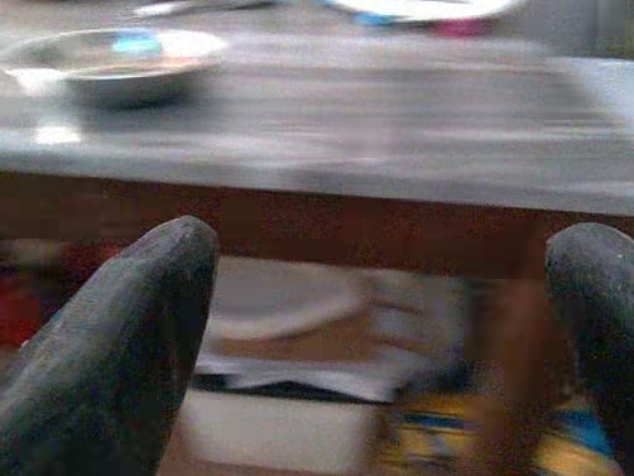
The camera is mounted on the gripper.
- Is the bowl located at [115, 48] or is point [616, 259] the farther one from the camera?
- the bowl located at [115, 48]
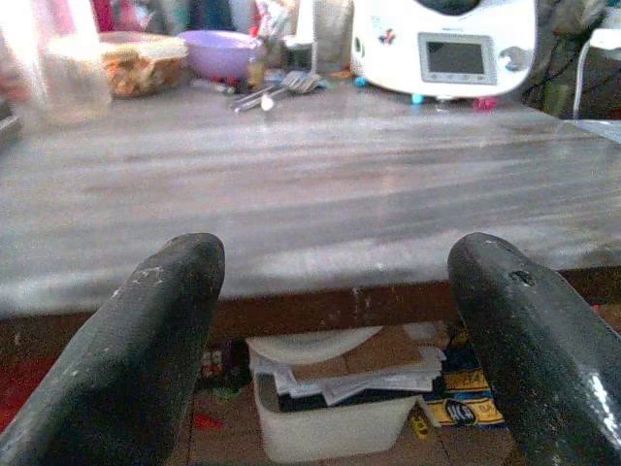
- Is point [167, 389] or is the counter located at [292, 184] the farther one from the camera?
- the counter located at [292, 184]
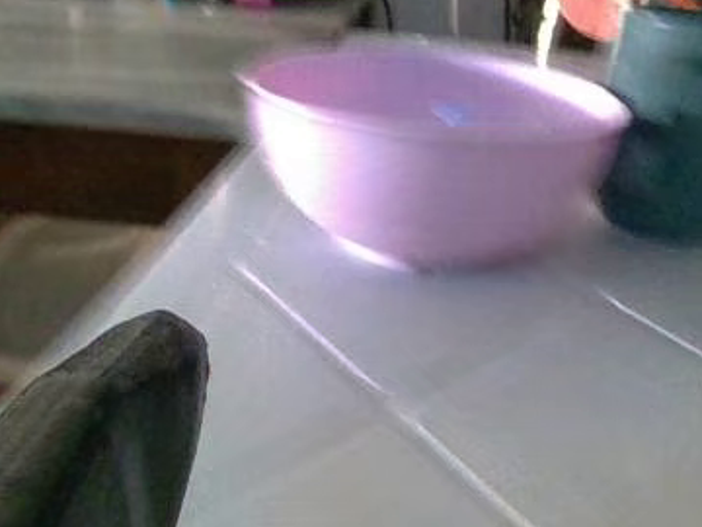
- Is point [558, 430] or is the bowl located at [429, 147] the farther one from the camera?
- the bowl located at [429, 147]
